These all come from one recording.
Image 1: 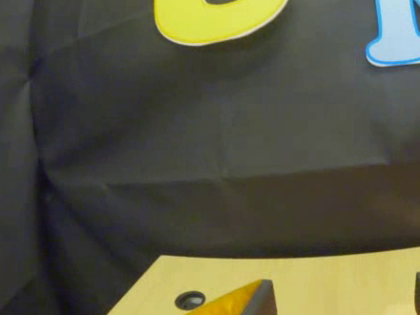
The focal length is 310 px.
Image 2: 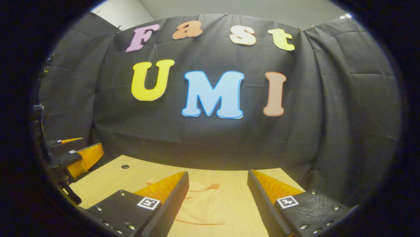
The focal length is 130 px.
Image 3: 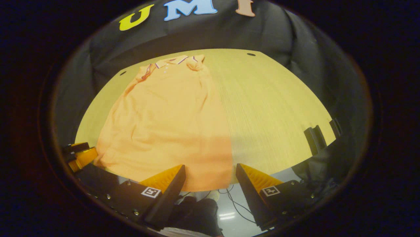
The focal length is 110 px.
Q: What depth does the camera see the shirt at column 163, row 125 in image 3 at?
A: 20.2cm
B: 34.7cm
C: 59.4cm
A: A
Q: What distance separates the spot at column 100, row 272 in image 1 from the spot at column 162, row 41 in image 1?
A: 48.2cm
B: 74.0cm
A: B
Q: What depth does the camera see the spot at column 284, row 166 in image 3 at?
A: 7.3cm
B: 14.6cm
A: B
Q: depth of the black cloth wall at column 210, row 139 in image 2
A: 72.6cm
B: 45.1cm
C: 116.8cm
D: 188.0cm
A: A
